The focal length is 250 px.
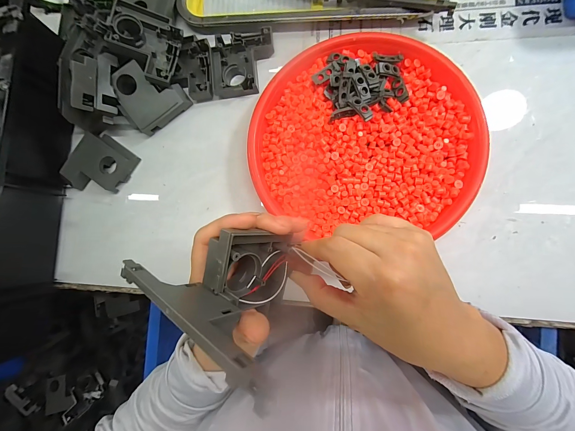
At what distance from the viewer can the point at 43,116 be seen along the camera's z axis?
327mm

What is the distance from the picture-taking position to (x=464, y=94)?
0.276m

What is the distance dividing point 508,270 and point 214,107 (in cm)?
40.9

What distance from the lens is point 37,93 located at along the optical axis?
31.2 centimetres

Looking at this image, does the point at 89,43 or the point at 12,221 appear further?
the point at 89,43

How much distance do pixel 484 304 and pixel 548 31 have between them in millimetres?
331

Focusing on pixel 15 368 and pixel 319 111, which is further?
pixel 15 368

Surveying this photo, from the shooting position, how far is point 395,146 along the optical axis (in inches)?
11.39

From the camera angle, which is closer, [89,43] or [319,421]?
[319,421]

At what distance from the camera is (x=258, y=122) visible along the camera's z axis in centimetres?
30.1

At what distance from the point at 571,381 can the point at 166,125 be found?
1.589ft

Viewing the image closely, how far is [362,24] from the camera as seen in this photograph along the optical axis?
33.0 cm

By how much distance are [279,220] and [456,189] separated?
21.0 cm

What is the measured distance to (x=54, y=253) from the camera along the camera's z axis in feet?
1.125

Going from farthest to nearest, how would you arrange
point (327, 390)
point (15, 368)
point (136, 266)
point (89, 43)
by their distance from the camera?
point (15, 368), point (89, 43), point (327, 390), point (136, 266)

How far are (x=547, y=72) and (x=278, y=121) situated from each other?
12.52 inches

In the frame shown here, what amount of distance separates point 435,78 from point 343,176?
0.154m

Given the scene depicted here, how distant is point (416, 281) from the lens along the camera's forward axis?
0.441 feet

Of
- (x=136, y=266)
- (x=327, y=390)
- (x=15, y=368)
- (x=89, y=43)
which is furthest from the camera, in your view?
(x=15, y=368)

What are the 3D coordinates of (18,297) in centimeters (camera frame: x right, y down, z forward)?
(-31.1, 9.5, 29.3)

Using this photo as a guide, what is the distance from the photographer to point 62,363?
0.612m

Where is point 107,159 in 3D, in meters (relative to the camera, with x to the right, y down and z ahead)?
(-0.241, -0.075, 0.341)

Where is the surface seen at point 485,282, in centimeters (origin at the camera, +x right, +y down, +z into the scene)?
(22.2, 7.5, 28.4)
